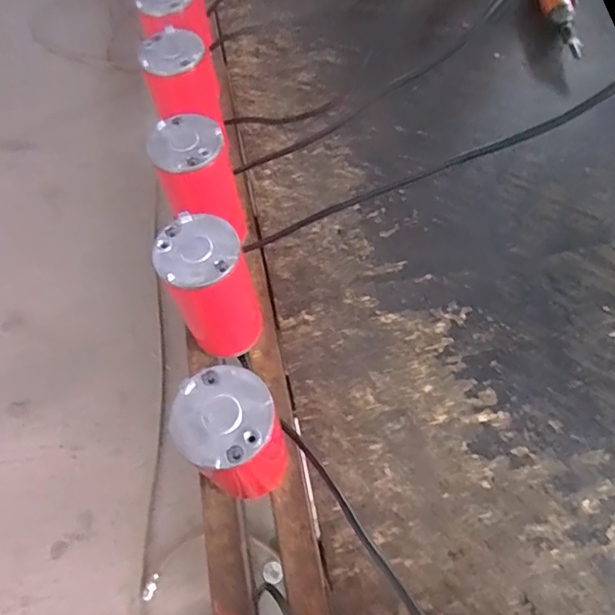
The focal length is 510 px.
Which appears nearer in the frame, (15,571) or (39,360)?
(15,571)

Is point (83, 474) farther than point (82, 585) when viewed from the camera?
Yes

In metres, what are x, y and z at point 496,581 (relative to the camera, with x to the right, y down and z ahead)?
(0.170, 0.246, 0.473)

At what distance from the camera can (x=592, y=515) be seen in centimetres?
49.6

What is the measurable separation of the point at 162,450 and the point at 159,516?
15.7 cm

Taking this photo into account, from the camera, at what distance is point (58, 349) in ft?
5.103

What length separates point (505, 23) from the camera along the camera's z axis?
86.7cm

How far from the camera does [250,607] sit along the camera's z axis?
0.476 metres

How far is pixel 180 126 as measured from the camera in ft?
1.725

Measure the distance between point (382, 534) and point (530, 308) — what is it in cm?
30.1

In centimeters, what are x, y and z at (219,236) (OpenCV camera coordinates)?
(-7.9, -6.4, 45.9)

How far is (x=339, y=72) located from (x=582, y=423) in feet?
1.988

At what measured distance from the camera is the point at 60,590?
1227 millimetres

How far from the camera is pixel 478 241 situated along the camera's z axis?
25.28 inches

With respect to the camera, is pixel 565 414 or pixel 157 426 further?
pixel 157 426

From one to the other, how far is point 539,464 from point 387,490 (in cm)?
15.4

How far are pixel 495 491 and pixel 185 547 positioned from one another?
933 millimetres

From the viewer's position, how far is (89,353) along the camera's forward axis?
1.526 metres

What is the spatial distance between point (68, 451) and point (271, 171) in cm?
105.5

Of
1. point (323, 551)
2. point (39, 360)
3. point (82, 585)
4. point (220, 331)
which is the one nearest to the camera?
point (323, 551)

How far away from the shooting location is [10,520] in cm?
130.2

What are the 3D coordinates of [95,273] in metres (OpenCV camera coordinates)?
(-0.733, -0.120, 1.770)

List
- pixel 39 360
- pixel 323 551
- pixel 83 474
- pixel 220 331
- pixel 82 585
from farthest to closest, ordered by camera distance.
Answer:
pixel 39 360
pixel 83 474
pixel 82 585
pixel 220 331
pixel 323 551
